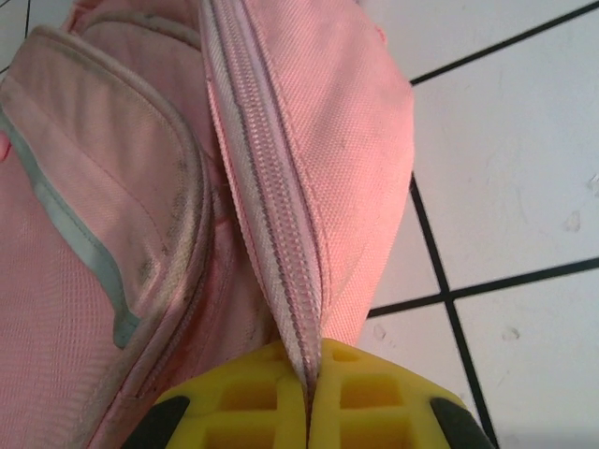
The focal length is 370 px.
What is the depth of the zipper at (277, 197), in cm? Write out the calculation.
Real size: about 1.4 cm
Edges: (238, 209), (302, 191)
Size in the image = sqrt((302 - 238)^2 + (209 - 191)^2) = 66 px
Distance from the camera = focal length * real size / size in the image = 370 * 1.4 / 66 = 7.8 cm
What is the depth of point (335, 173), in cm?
8.1
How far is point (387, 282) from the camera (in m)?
0.159
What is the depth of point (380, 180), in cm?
9.5
